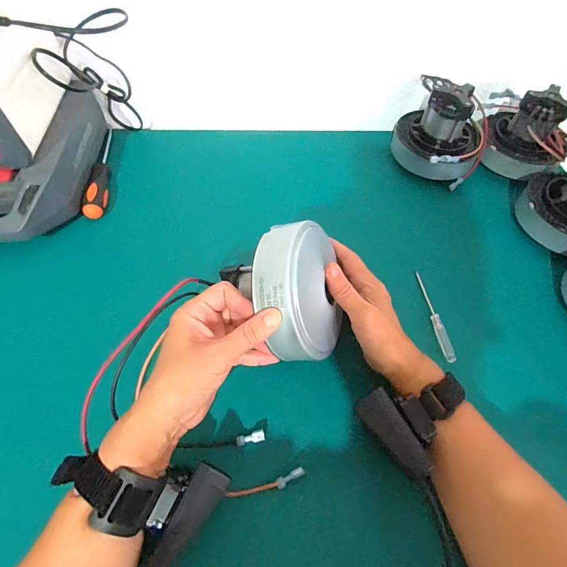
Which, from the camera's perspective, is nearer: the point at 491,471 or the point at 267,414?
the point at 491,471

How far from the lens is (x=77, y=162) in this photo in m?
0.439

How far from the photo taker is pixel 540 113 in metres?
0.455

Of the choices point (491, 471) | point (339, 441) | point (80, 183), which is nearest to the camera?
point (491, 471)

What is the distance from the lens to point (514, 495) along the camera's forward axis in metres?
0.256

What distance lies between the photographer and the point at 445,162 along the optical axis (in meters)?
0.468

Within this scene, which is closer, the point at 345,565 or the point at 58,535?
the point at 58,535

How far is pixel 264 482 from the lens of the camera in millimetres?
304

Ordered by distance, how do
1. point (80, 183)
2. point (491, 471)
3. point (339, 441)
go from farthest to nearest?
point (80, 183) > point (339, 441) > point (491, 471)

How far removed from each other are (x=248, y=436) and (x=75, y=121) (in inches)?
17.45

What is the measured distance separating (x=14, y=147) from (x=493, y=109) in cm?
68.8

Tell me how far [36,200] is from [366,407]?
16.06 inches

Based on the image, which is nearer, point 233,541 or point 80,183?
point 233,541

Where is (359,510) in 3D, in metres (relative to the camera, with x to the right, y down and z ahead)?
(0.061, 0.178, 0.283)

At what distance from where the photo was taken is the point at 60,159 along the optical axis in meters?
0.409

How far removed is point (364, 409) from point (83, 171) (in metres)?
0.440

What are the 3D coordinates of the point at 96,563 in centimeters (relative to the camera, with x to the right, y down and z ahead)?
(-11.7, 17.5, 23.3)

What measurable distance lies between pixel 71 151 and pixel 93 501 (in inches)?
15.15

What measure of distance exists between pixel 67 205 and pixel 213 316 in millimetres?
277

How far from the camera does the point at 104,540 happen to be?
23.7 cm

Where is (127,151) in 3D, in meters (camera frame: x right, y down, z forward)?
(-0.237, -0.203, 0.531)

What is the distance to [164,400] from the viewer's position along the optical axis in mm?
246

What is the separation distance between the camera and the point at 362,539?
0.275 metres
